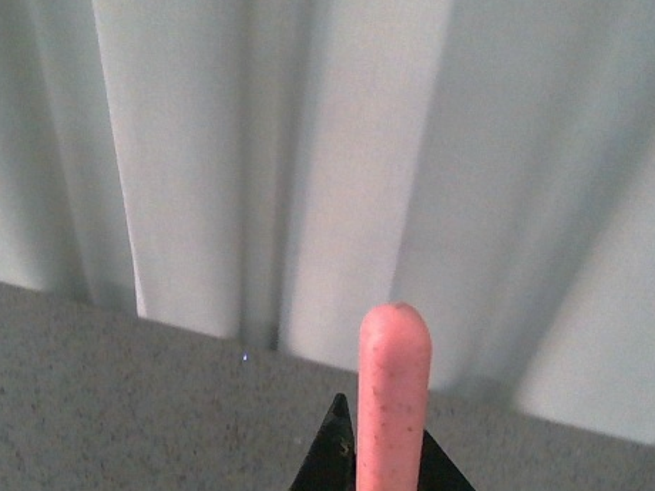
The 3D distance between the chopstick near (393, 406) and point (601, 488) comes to 390mm.
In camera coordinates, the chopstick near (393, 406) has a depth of 69mm.
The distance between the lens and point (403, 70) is 283mm.
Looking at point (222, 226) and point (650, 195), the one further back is point (222, 226).
